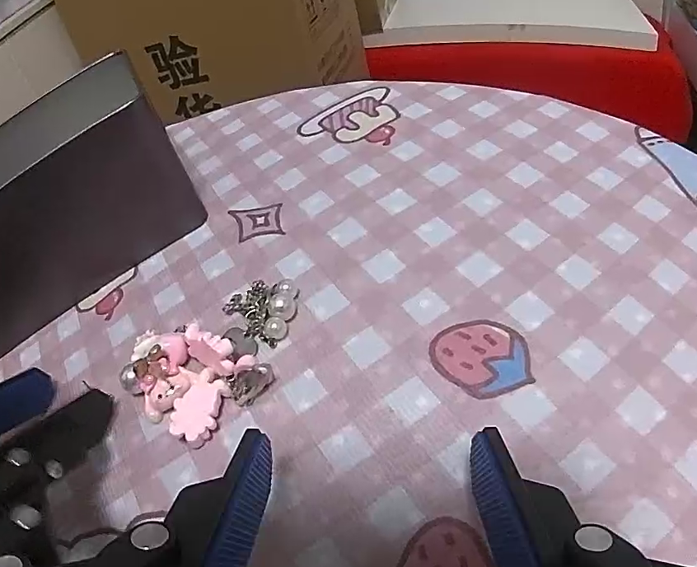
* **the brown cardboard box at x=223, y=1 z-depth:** 679 millimetres.
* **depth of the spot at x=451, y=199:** 198 millimetres.
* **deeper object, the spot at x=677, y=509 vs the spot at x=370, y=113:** The spot at x=370, y=113.
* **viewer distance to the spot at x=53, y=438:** 132 millimetres.
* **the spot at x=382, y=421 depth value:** 144 millimetres.
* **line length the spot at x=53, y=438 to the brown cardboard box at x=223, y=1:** 735 millimetres.
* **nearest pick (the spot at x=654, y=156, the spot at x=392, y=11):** The spot at x=654, y=156.
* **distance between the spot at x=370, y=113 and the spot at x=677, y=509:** 220 millimetres.
